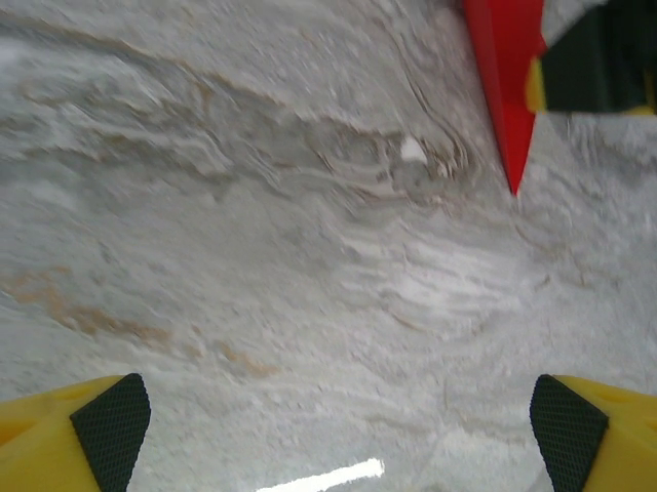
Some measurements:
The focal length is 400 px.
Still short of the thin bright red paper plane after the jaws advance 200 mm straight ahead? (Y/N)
Y
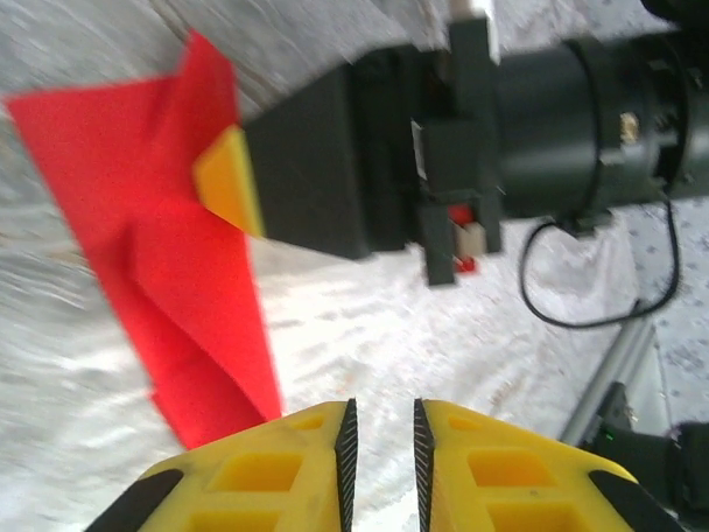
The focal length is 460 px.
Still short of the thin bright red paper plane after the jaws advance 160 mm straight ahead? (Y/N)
N
